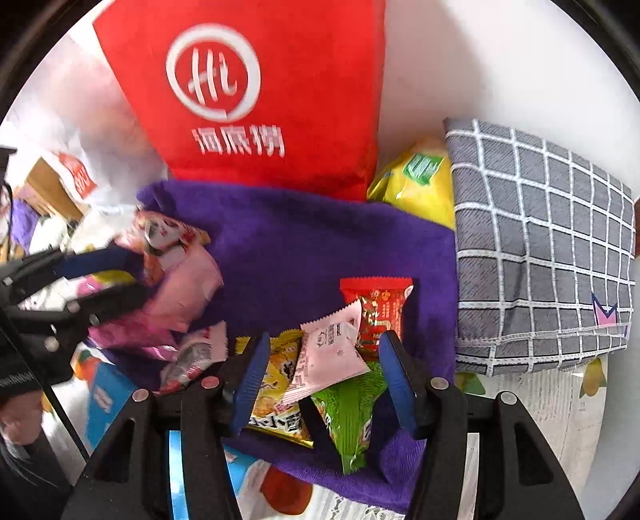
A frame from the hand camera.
Operator: How far away from the viewer does the red packet at pixel column 380, row 308 sit? No need to be exact.
Robot: 17 centimeters.
Operator: Which of the large yellow bag at pixel column 416, row 184 and the yellow packet at pixel column 276, row 384 is at the greater distance from the camera?
Robot: The large yellow bag.
Operator: How far from the camera would you say the light pink snack at pixel column 328, row 360 is? No need to be exact.
Robot: 13 centimeters.
Operator: For point column 329, row 170 and point column 377, row 462, how much farther from the camera is the first? No need to be exact.
Robot: 6 centimeters.
